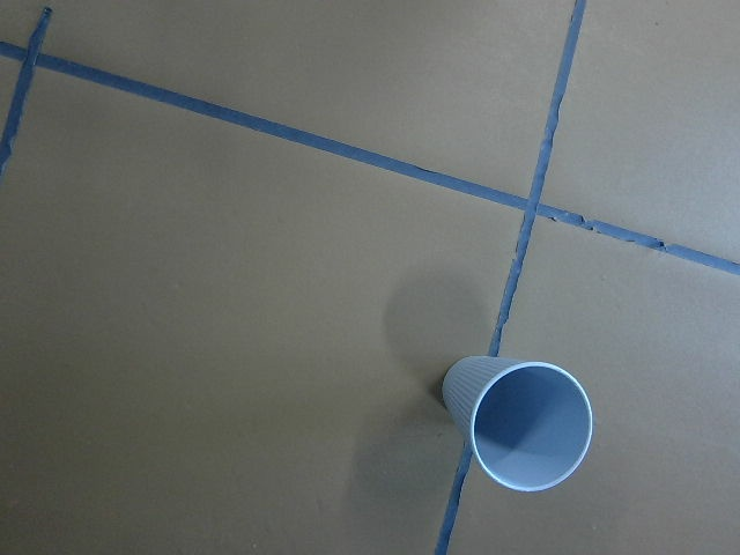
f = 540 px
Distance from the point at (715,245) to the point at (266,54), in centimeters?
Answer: 42.1 cm
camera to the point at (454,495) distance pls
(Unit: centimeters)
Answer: Depth: 44.8 cm.
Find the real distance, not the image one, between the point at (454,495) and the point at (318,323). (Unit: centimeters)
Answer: I get 18.5 cm.
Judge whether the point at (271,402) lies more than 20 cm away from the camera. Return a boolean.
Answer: True
